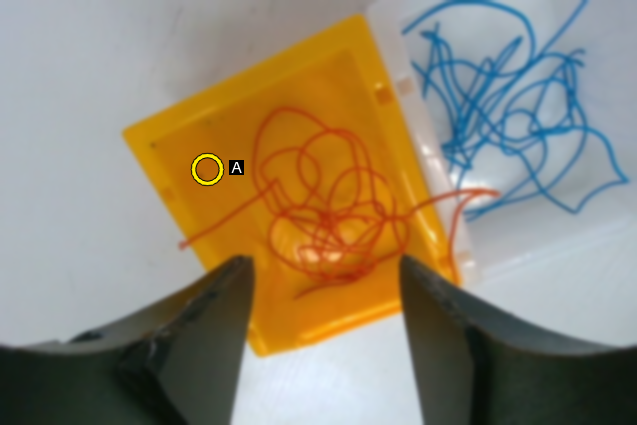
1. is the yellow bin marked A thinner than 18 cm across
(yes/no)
yes
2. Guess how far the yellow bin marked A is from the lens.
23 cm
